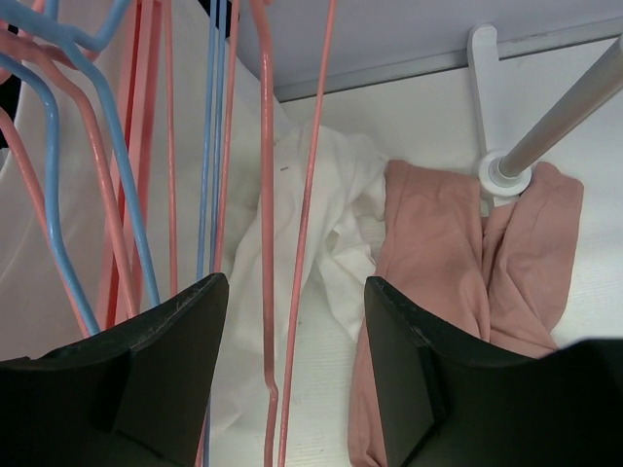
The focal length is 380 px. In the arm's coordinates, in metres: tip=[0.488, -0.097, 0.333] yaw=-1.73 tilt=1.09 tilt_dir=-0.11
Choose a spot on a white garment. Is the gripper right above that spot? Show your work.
White garment: at (348, 180)
Spot straight below the gripper: (330, 305)
Error right in the picture ≈ 0.023 m
Error up in the picture ≈ 0.120 m
Picture right, in the arm's axes = (cos(yaw), sin(yaw)) = (cos(-1.73), sin(-1.73)) = (-0.159, -0.987)
Picture up, in the arm's axes = (-sin(yaw), cos(yaw)) = (0.987, -0.159)
Move = error right × picture right + error up × picture up = 0.023 × (-0.159, -0.987) + 0.120 × (0.987, -0.159) = (0.115, -0.042) m
Target = tip + move = (0.488, -0.097) + (0.115, -0.042) = (0.603, -0.139) m
Length of the move = √(0.115² + (-0.042)²) = 0.122 m
Lined up (within 0.02 m)? 0.122 ≥ 0.02, so no
